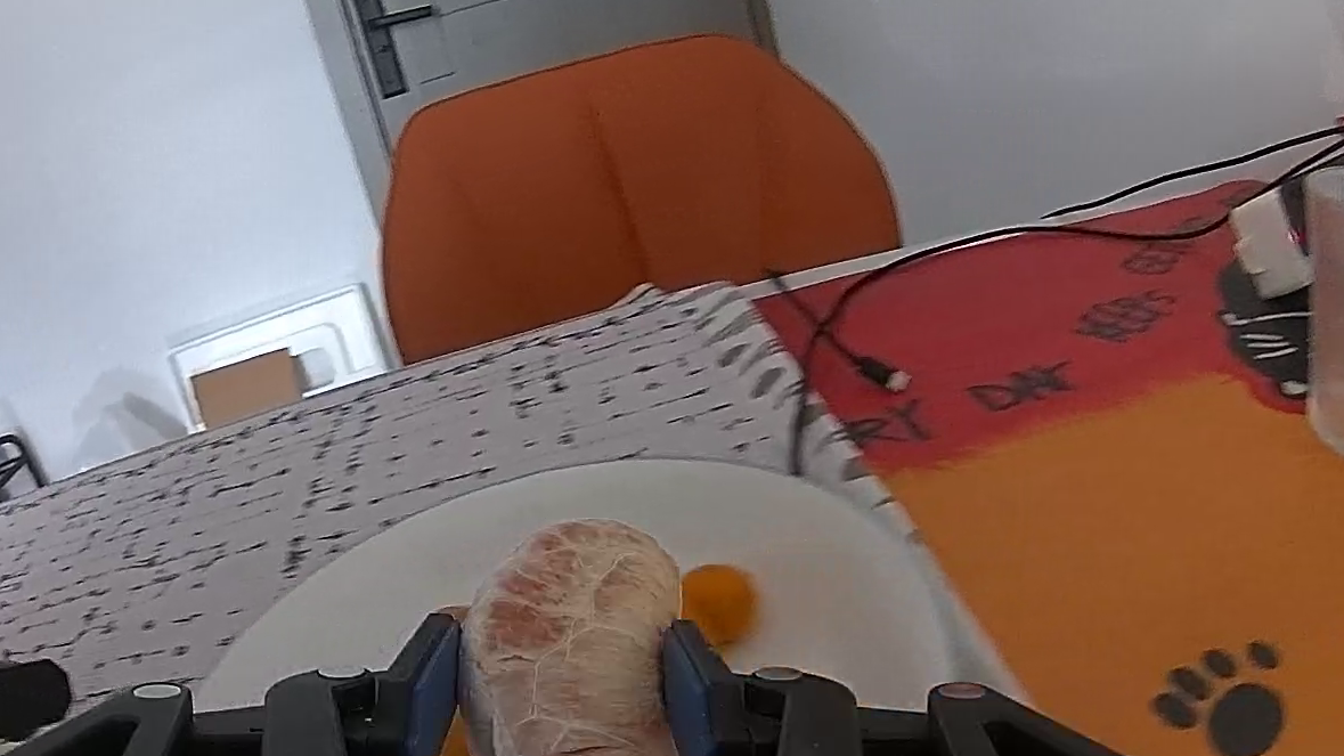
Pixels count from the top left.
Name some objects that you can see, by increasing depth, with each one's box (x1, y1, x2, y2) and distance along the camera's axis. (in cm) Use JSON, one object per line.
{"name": "small orange fruit", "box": [682, 564, 759, 649], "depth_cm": 22.6}
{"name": "white power adapter", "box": [1231, 182, 1314, 299], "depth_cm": 32.4}
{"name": "orange chair", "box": [383, 36, 901, 361], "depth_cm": 75.6}
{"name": "brown cardboard box", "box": [192, 350, 303, 430], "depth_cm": 172.0}

